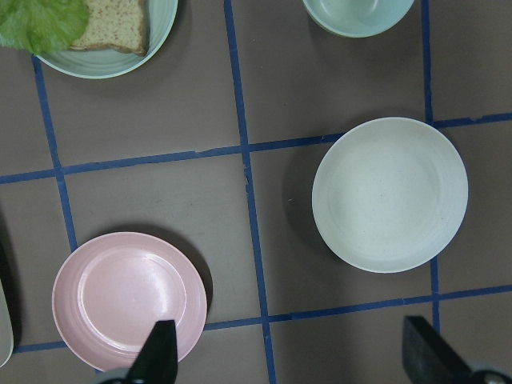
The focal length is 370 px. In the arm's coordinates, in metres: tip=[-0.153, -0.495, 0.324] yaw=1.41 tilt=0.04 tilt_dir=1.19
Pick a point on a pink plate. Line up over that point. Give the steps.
Pink plate: pixel (126, 280)
Where the gripper would land: (259, 205)
Gap right in the image ≈ -0.183 m
Gap up in the image ≈ -0.098 m
Image right, in the arm's axes = (cos(yaw), sin(yaw)) = (cos(1.41), sin(1.41)) = (0.160, 0.987)
Image up, in the arm's axes = (-sin(yaw), cos(yaw)) = (-0.987, 0.160)
Move = gap right · image right + gap up · image up = -0.183 · (0.160, 0.987) + (-0.098) · (-0.987, 0.160) = (0.067, -0.196) m
Target = tip + move = (-0.153, -0.495) + (0.067, -0.196) = (-0.086, -0.691) m
Length of the move = √(0.067² + (-0.196)²) = 0.207 m
Already lined up (within 0.02 m)? 0.207 ≥ 0.02, so no
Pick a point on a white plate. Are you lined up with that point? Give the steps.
White plate: pixel (390, 186)
Where the gripper would land: (259, 205)
Gap right in the image ≈ 0.173 m
Gap up in the image ≈ 0.023 m
Image right, in the arm's axes = (cos(yaw), sin(yaw)) = (cos(1.41), sin(1.41)) = (0.160, 0.987)
Image up, in the arm's axes = (-sin(yaw), cos(yaw)) = (-0.987, 0.160)
Move = gap right · image right + gap up · image up = 0.173 · (0.160, 0.987) + 0.023 · (-0.987, 0.160) = (0.005, 0.174) m
Target = tip + move = (-0.153, -0.495) + (0.005, 0.174) = (-0.148, -0.321) m
Length of the move = √(0.005² + 0.174²) = 0.174 m
Lined up (within 0.02 m)? 0.174 ≥ 0.02, so no
